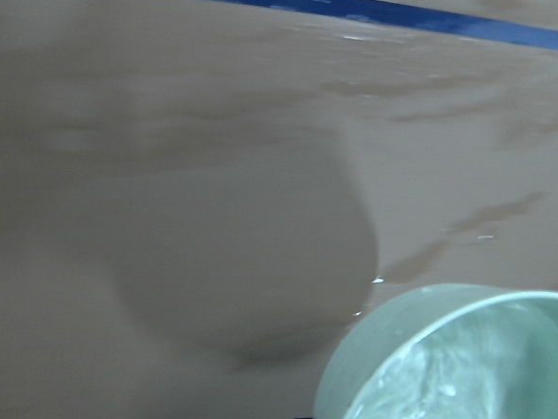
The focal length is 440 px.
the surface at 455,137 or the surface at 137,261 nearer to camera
surface at 137,261
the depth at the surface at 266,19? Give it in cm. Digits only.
18.7
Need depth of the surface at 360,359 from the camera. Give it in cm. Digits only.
16.4
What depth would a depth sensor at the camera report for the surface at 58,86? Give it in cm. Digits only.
17.1
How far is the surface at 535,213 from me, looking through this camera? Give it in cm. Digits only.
24.9
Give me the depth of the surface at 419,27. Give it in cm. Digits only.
20.8
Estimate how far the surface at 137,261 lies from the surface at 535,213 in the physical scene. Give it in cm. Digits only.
21.5
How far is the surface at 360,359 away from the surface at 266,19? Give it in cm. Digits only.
14.2
